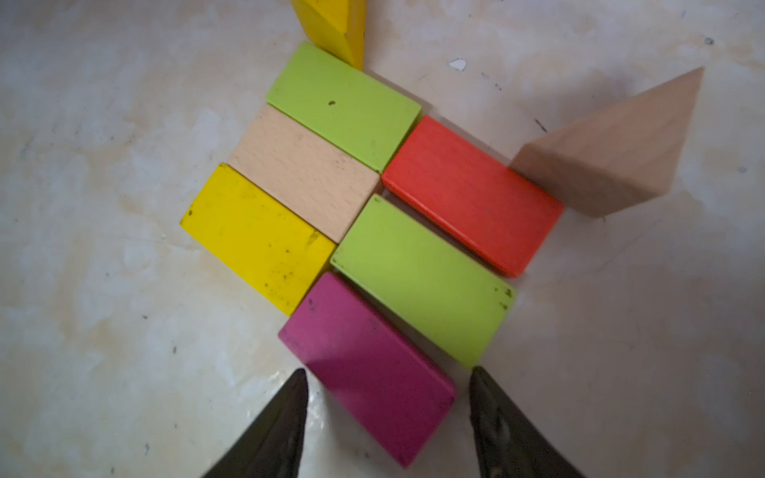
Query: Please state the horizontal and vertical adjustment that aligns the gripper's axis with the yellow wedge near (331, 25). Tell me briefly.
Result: The gripper should go 0.8 inches left and 4.3 inches up.
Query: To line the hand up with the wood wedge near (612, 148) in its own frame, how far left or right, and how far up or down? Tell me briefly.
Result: Move the gripper 2.6 inches right and 2.9 inches up.
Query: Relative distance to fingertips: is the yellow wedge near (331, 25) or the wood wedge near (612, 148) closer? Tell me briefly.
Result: The wood wedge, it's closer.
